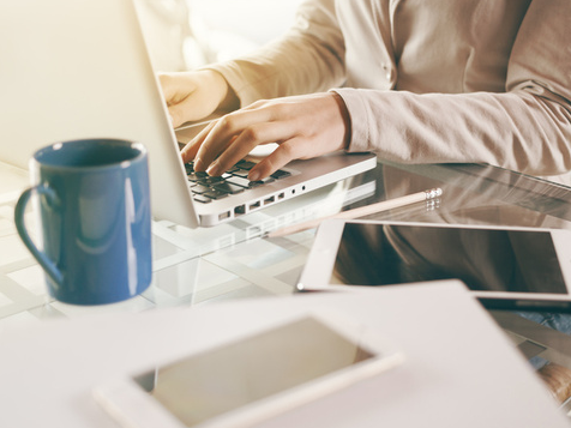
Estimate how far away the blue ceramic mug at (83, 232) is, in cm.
43.9
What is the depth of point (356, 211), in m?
0.640
